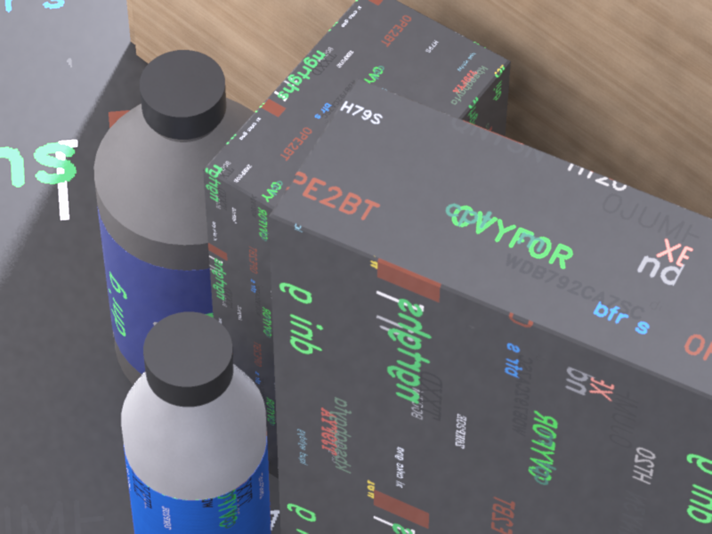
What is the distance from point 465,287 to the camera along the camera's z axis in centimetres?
80.0

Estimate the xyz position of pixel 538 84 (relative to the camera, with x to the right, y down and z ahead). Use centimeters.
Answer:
(6.4, -6.4, 100.8)

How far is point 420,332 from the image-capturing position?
0.824m

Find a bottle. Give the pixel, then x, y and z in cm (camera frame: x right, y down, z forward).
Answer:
(195,435), at (-5.5, 5.7, 97.6)

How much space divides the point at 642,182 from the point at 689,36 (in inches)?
3.50

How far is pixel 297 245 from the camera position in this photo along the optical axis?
0.819m

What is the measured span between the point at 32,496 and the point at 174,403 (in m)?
0.150

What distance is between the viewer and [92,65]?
1215 mm

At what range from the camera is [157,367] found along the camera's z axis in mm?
960

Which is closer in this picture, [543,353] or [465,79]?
[543,353]

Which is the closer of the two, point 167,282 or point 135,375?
point 167,282

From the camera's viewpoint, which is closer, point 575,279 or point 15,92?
point 575,279

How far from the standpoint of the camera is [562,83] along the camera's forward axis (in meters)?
0.996

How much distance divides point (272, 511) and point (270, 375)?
0.245 ft

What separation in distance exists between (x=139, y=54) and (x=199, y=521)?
276mm

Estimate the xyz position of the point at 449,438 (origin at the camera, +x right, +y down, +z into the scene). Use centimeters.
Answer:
(2.8, 5.1, 86.3)

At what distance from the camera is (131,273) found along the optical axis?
41.47 inches

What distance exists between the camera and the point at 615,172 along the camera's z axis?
1.008 m
